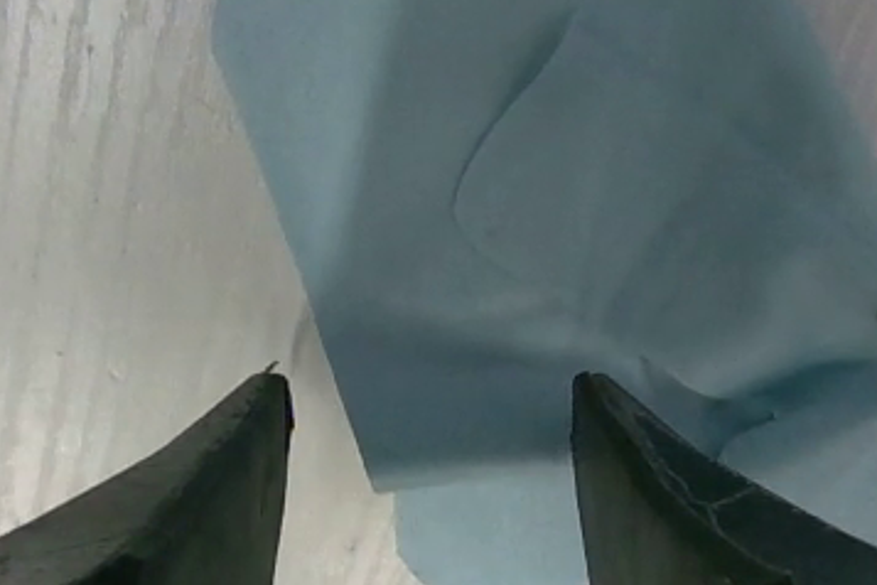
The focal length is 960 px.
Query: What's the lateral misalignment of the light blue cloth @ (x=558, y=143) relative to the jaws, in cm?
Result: Right 1.9 cm.
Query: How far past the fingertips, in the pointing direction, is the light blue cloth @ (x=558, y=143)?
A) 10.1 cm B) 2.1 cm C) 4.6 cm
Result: B) 2.1 cm
